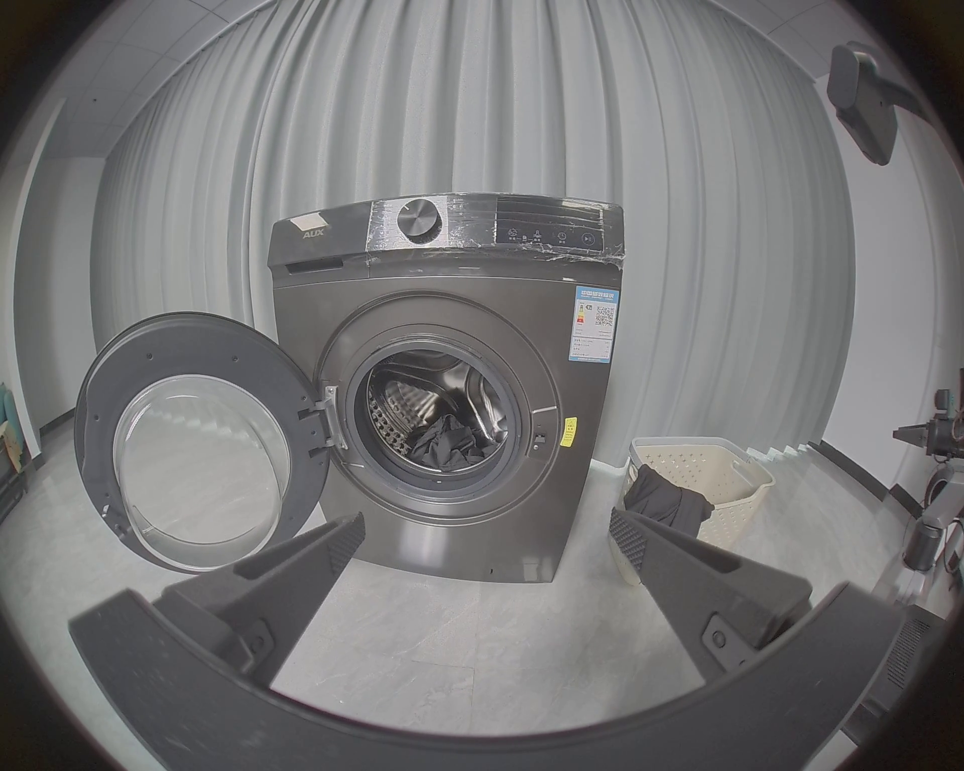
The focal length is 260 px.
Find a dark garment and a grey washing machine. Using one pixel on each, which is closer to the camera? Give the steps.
Dark garment: at (447, 445), depth ≈ 56.8 cm
Grey washing machine: at (430, 389), depth ≈ 73.8 cm
Depths: 56.8 < 73.8
Answer: dark garment
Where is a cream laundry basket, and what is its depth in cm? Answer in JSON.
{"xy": [711, 467], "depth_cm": 64.0}
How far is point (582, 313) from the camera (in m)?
0.36
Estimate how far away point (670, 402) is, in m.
0.95
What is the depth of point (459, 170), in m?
0.76
